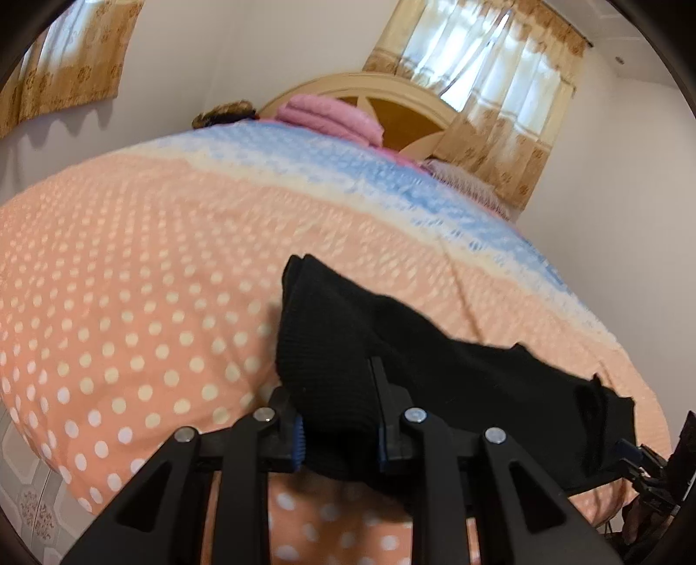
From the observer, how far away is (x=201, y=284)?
0.184 metres

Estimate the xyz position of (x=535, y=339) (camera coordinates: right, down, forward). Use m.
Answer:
(0.273, 0.056, 0.298)

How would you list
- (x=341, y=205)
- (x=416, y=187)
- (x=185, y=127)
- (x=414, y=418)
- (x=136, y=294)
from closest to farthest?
(x=414, y=418) < (x=136, y=294) < (x=341, y=205) < (x=416, y=187) < (x=185, y=127)

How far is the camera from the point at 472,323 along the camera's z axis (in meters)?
0.283

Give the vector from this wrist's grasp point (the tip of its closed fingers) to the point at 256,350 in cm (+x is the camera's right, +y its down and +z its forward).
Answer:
(-5.2, -0.2, 3.1)

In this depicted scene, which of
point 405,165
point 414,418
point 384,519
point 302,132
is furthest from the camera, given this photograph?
point 405,165

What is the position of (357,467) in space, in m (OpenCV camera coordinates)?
(0.007, 0.061, 0.084)

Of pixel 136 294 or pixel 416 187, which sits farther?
pixel 416 187

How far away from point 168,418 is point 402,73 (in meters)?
2.055

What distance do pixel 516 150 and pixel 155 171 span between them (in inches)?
84.94

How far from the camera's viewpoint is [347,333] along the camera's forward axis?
0.107 meters

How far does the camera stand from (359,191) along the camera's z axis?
49.2 cm

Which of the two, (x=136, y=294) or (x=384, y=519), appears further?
(x=136, y=294)

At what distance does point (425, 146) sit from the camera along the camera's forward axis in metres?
1.567

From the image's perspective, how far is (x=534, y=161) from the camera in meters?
1.461

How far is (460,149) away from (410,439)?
1.972m

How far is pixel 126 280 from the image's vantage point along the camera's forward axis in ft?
0.515

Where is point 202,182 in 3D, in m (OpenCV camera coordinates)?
(-0.197, -0.168, 0.323)

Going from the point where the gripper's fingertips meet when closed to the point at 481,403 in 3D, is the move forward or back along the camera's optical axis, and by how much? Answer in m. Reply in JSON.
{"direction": "forward", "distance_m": 0.036}

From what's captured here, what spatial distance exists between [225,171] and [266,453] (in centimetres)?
44.2

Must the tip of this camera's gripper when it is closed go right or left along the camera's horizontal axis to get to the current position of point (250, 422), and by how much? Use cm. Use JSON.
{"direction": "left", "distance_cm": 2.6}

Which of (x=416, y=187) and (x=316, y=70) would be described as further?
(x=316, y=70)

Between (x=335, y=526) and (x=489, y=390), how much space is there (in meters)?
0.147

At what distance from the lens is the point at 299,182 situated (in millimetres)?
433

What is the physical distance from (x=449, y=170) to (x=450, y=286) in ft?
4.723

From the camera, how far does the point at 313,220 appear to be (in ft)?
1.112

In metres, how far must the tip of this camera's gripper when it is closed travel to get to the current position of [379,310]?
0.074
